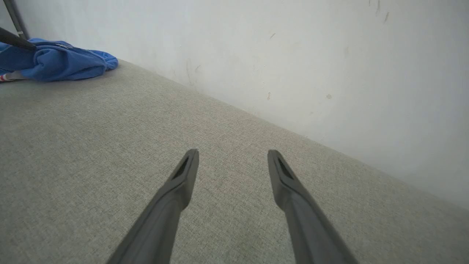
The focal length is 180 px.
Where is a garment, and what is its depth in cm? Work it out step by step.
Location: (59, 61)
Edge pixels: (59, 41), (59, 80)
Size in the image = 80 - 41 = 39 px
Physical size ≈ 6.9 cm
Distance from the camera = focal length × physical size / size in the image = 180 × 6.9 / 39 = 31.8 cm
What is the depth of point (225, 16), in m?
0.409
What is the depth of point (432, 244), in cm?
17.3
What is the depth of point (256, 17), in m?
0.375
